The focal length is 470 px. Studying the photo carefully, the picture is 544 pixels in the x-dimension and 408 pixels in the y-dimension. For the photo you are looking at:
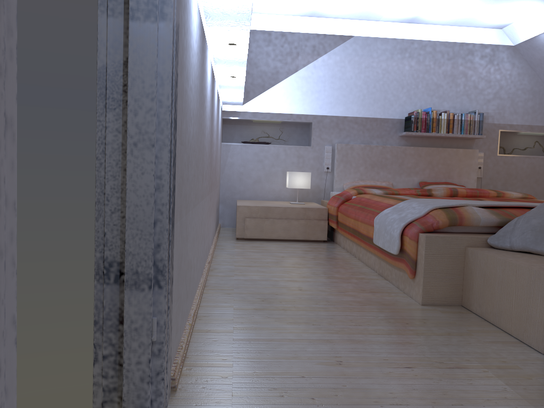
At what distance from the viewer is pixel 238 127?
18.2 ft

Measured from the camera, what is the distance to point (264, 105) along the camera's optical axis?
526 cm

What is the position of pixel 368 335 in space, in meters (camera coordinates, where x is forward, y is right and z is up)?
(1.91, 0.39, -0.53)

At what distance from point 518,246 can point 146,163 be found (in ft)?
6.12

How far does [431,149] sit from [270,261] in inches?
112

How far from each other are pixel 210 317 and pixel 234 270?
3.32 ft

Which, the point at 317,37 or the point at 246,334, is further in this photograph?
the point at 317,37

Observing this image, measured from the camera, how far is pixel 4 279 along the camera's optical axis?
343mm

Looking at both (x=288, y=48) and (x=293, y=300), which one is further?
(x=288, y=48)

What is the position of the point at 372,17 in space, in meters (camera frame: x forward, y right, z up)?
(5.16, 1.10, 2.05)

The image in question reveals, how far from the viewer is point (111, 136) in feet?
3.95

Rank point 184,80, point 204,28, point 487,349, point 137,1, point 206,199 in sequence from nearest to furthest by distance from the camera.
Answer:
point 137,1, point 184,80, point 487,349, point 204,28, point 206,199

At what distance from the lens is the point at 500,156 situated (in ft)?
18.1

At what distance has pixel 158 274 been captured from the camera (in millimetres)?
1218

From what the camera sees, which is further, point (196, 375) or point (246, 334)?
point (246, 334)

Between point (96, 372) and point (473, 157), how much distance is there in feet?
16.6

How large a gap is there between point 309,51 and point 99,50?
14.3 ft

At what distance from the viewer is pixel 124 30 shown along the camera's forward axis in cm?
119

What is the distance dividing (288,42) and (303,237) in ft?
7.41

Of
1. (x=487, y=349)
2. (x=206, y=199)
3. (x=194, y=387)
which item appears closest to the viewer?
(x=194, y=387)

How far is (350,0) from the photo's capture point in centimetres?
470

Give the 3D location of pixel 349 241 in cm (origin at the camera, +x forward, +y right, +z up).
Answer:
(393, 64, -31)

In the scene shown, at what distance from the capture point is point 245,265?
3.22 m
